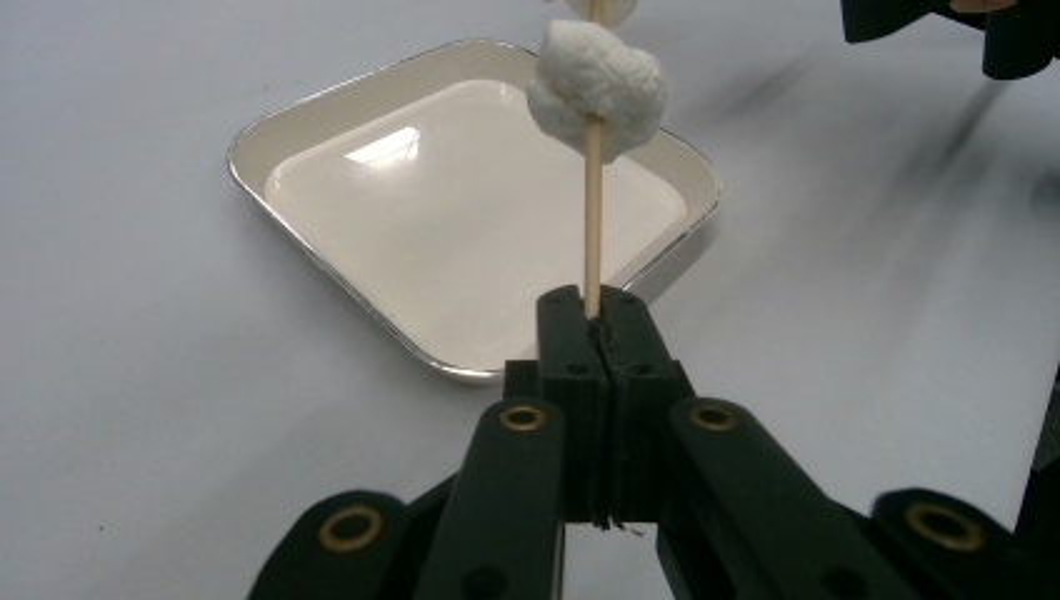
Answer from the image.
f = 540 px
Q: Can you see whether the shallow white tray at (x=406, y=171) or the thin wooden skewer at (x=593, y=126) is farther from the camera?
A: The shallow white tray.
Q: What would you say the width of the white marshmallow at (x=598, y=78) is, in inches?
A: 1.1 inches.
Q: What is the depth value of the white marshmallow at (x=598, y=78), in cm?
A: 10.0 centimeters.
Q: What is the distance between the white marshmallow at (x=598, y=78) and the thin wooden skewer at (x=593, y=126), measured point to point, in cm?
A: 1.3 centimeters.
